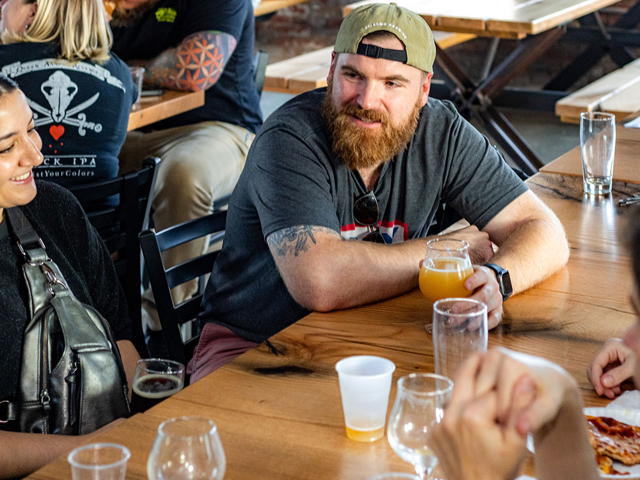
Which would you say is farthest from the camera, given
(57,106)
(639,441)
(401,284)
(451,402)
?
(57,106)

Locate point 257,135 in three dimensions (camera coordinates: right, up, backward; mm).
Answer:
(-157, 260, -2000)

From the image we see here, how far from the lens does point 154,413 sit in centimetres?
123

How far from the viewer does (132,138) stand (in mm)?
3839

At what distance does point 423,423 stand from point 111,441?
458mm

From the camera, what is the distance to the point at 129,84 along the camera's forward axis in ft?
9.94

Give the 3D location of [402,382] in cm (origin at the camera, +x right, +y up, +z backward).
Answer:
(11, -18, -103)

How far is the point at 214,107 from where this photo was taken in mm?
3922

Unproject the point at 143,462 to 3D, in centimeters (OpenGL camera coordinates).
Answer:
(-24, -30, -110)

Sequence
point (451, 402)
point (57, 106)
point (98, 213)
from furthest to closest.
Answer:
1. point (57, 106)
2. point (98, 213)
3. point (451, 402)

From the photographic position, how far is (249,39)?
157 inches

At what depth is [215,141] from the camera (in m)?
3.70

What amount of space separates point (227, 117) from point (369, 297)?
95.4 inches

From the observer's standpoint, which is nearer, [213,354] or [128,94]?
[213,354]

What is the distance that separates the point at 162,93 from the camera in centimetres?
354

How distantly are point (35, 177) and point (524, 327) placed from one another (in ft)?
6.38

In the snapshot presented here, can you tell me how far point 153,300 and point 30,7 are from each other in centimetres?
122

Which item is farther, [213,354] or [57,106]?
[57,106]

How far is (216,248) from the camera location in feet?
12.3

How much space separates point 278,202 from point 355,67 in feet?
1.37

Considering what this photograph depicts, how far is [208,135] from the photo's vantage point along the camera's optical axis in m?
3.73

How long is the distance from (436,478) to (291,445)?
8.5 inches
